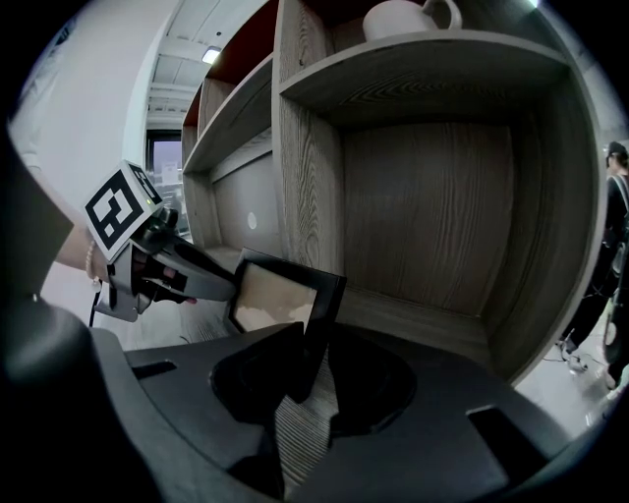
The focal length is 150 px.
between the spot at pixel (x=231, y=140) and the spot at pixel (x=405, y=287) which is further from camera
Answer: The spot at pixel (x=231, y=140) is deeper.
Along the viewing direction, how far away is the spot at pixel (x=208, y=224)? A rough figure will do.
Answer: The spot at pixel (x=208, y=224) sits about 58cm away.
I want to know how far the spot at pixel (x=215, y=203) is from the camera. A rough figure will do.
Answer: Its depth is about 58cm.
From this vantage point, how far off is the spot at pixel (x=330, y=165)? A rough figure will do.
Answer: The camera is 19cm from the spot at pixel (x=330, y=165).
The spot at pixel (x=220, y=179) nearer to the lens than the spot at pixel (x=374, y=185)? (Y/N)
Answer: N.
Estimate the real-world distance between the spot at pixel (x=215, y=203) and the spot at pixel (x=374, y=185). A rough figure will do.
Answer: ~67cm
